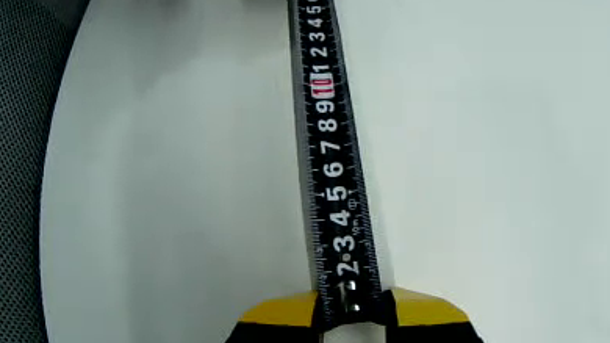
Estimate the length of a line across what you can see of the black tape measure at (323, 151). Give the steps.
Real span ~ 2.4 cm
Edges: (300, 154), (358, 147)
Span in pixels = sqrt((358 - 300)**2 + (154 - 147)**2) = 58 px
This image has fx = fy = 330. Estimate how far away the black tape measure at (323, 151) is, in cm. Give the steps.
Depth = focal length * real span / span in pixels = 330 * 2.4 / 58 = 13.7 cm
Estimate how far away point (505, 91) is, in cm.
15.6
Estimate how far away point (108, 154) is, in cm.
15.2
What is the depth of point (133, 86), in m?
0.17
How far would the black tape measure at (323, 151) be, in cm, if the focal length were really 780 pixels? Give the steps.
Depth = focal length * real span / span in pixels = 780 * 2.4 / 58 = 32.3 cm
